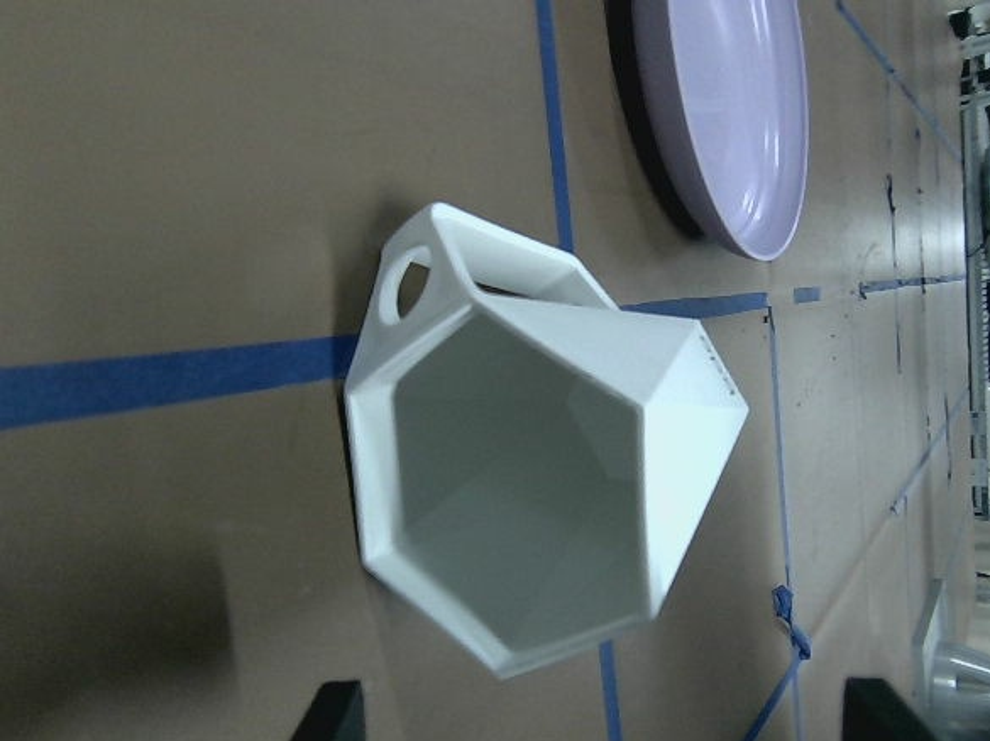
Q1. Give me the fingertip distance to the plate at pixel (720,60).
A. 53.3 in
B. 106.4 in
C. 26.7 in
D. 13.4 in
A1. D

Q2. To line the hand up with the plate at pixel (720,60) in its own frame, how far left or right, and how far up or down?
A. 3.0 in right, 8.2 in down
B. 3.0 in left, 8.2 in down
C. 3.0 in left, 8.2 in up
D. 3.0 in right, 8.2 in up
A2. D

